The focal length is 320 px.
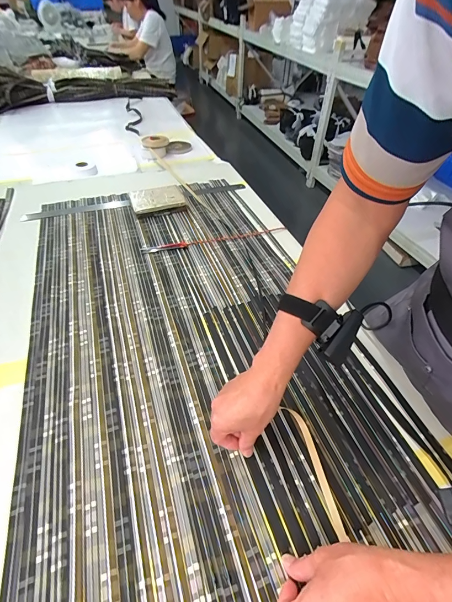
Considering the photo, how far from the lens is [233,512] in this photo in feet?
1.261

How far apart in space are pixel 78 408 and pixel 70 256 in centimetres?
39.3

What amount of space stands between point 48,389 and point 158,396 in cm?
17.1

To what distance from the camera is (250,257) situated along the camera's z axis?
74.6 cm

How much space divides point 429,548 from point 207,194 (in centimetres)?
90.3

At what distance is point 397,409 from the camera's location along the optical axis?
0.481 metres

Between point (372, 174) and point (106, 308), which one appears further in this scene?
point (106, 308)

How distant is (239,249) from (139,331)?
321 mm

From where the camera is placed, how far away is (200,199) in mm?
948

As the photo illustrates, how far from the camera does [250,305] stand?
0.636 metres

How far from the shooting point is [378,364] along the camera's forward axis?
53.5 centimetres

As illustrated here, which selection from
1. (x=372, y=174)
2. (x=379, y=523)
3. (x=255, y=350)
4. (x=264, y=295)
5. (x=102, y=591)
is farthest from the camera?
(x=264, y=295)

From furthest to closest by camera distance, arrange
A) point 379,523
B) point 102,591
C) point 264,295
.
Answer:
1. point 264,295
2. point 379,523
3. point 102,591

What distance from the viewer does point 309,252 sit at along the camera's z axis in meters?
0.367

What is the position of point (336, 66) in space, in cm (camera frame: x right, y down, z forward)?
(80.0, -169.1, 233.3)

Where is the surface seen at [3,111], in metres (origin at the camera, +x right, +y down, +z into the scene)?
(-1.013, -0.862, 1.462)

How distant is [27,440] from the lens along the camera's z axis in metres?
0.438

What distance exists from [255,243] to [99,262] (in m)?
0.365

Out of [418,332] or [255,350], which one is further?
[255,350]

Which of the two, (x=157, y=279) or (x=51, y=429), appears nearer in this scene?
(x=51, y=429)

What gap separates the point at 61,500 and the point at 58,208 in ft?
2.422

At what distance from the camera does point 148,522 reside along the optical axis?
0.375 meters

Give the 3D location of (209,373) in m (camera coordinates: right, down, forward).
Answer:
(-0.026, 0.118, 0.522)
